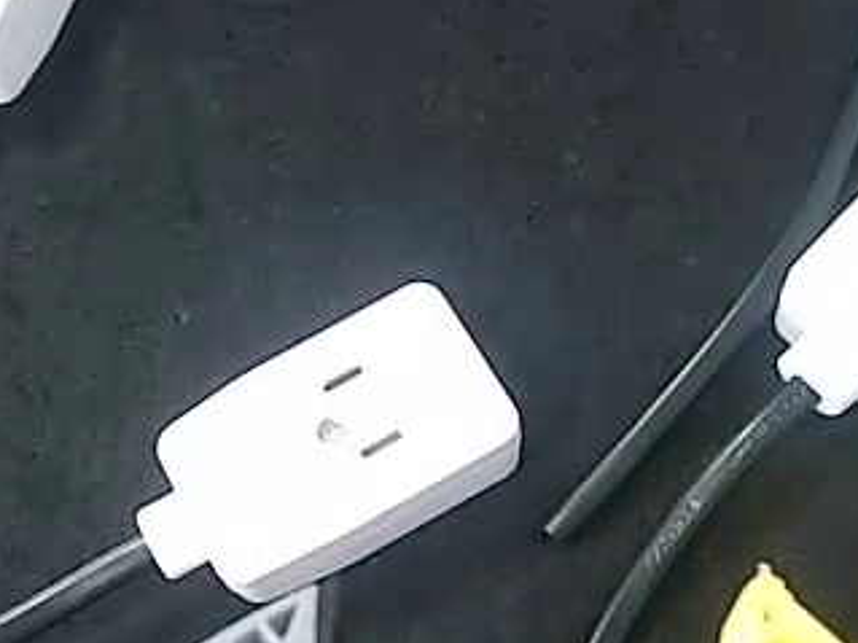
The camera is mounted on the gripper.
The longest measurement of the small white plug @ x=380, y=423 is around 2.2 in.
The span of the small white plug @ x=380, y=423 from edge to edge is 1.3 in.
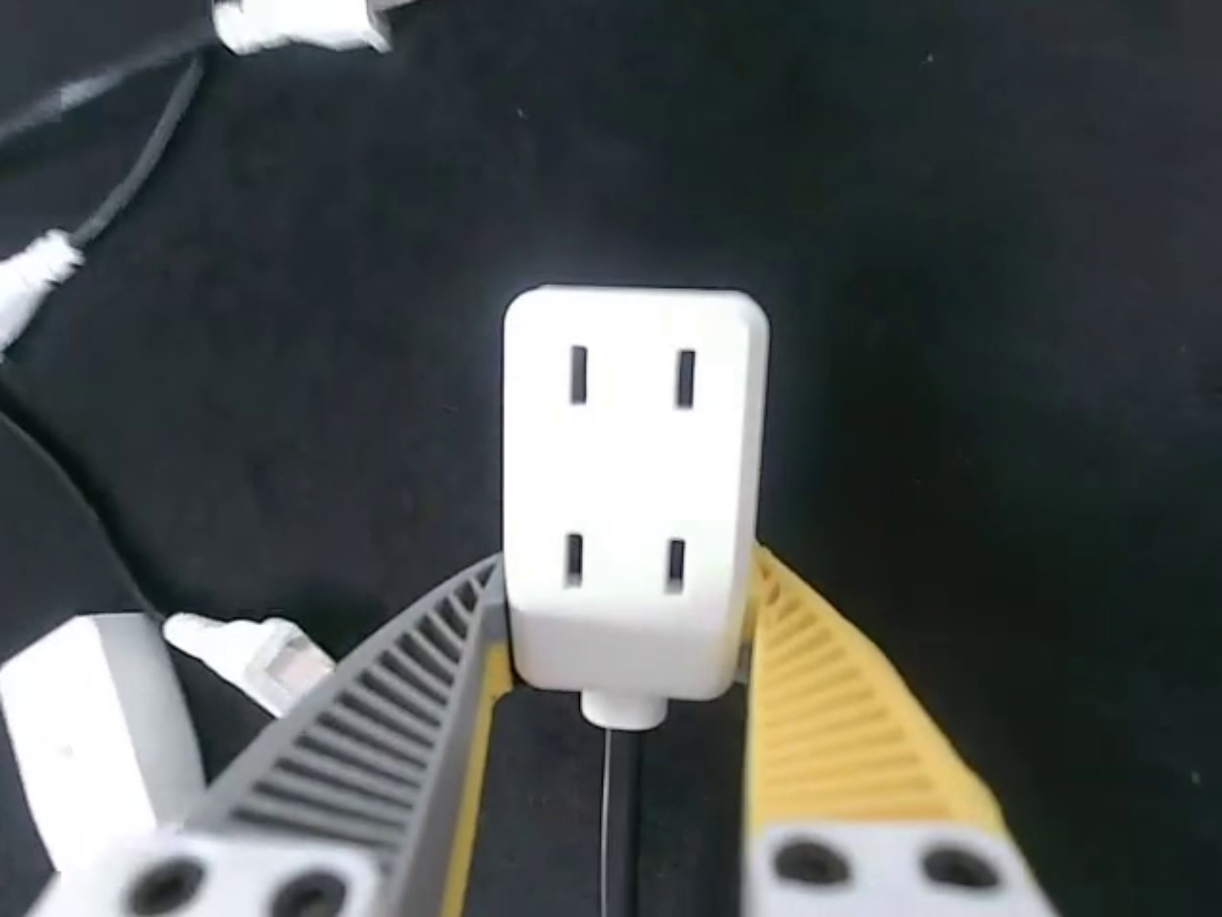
The longest measurement of the white two-socket outlet block @ x=634, y=386 is around 2.3 in.
The span of the white two-socket outlet block @ x=634, y=386 from edge to edge is 1.3 in.
